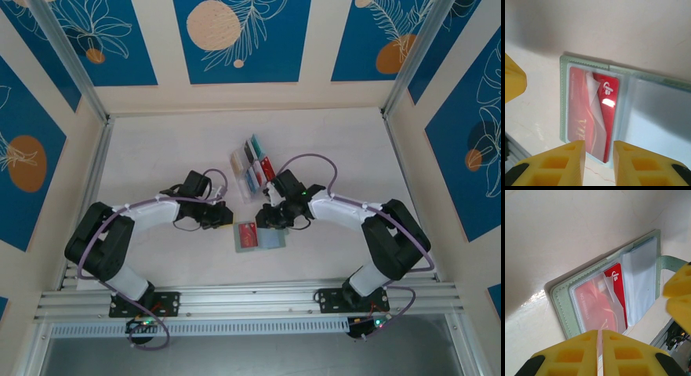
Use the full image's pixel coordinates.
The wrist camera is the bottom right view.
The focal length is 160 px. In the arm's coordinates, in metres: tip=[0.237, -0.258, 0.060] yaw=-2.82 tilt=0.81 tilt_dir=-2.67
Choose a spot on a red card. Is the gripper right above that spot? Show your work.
Red card: pixel (597, 307)
Spot straight below the gripper: (558, 310)
Gap right in the picture ≈ 0.037 m
Gap up in the picture ≈ -0.011 m
Picture right, in the arm's axes = (cos(yaw), sin(yaw)) = (cos(-2.82), sin(-2.82)) = (-0.949, -0.316)
Picture up, in the arm's axes = (-sin(yaw), cos(yaw)) = (0.316, -0.949)
Move = gap right × picture right + gap up × picture up = 0.037 × (-0.949, -0.316) + (-0.011) × (0.316, -0.949) = (-0.039, -0.001) m
Target = tip + move = (0.237, -0.258) + (-0.039, -0.001) = (0.198, -0.259) m
Length of the move = √((-0.039)² + (-0.001)²) = 0.039 m
Lined up (within 0.02 m)? 0.039 ≥ 0.02, so no
